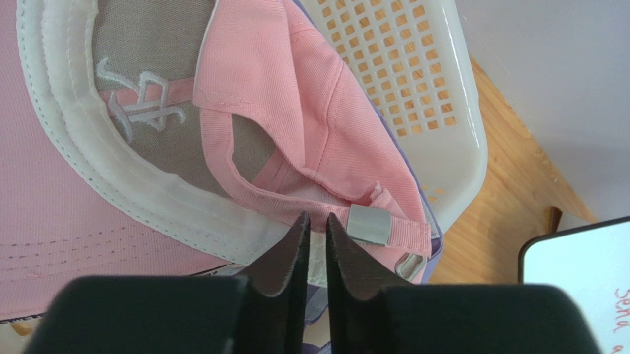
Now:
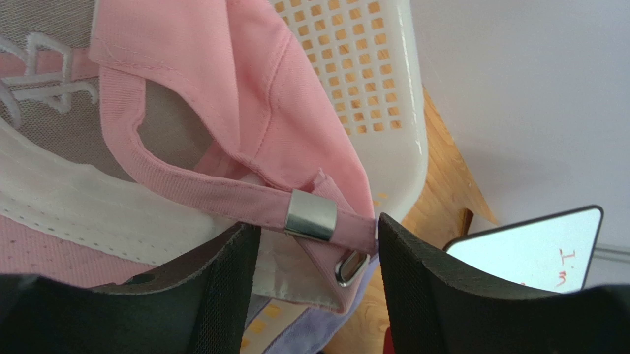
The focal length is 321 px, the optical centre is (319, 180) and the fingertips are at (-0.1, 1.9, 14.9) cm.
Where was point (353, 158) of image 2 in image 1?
[404, 168]
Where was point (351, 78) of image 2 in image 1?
[402, 81]
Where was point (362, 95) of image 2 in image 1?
[415, 95]
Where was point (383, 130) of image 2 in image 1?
[437, 127]
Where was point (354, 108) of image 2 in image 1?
[408, 109]
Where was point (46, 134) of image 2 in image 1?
[147, 148]
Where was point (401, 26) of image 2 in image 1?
[448, 24]
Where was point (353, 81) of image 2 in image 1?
[404, 83]
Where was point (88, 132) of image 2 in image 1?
[176, 146]
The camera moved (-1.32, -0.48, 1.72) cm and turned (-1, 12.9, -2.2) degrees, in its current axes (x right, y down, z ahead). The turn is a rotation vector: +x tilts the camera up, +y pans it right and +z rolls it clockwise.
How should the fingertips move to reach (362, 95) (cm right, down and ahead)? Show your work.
In image 1: (415, 95)
Lens distortion: small
Corrected for the turn = (415, 95) rotated by (1, -12.9, 2.2) degrees = (343, 95)
Shift in x = 343 - 362 = -19 px
Pixels from centre = 343 - 319 = 24 px
Depth = (focal length · move right - pixels from centre · move ahead) / shift = (321 · (-1.32) - 24 · 1.72) / (-19) = (-423.72 - 41.28) / (-19) = -465 / (-19) = 24.5 cm
Right of the camera = (x - centre x) · depth / focal length = (362 - 319) · 24.5 / 321 = 3.3 cm
Down from the camera = (y - centre y) · depth / focal length = (95 - 180) · 24.5 / 321 = -6.5 cm
Offset = (right, down, depth) - fingertips = (3.3, -6.5, 24.5) - (-0.1, 1.9, 14.9) = (3.4, -8.4, 9.6) cm
Between the fingers? no
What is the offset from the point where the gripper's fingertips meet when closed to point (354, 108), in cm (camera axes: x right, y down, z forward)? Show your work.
In image 1: (408, 109)
Lens distortion: small
Corrected for the turn = (408, 109) rotated by (1, -12.9, 2.2) degrees = (336, 108)
Shift in x = 336 - 354 = -18 px
Pixels from centre = 336 - 319 = 17 px
Depth = (focal length · move right - pixels from centre · move ahead) / shift = (321 · (-1.32) - 17 · 1.72) / (-18) = (-423.72 - 29.24) / (-18) = -452.96 / (-18) = 25.2 cm
Right of the camera = (x - centre x) · depth / focal length = (354 - 319) · 25.2 / 321 = 2.7 cm
Down from the camera = (y - centre y) · depth / focal length = (108 - 180) · 25.2 / 321 = -5.7 cm
Offset = (right, down, depth) - fingertips = (2.7, -5.7, 25.2) - (-0.1, 1.9, 14.9) = (2.8, -7.6, 10.3) cm
Between the fingers? no
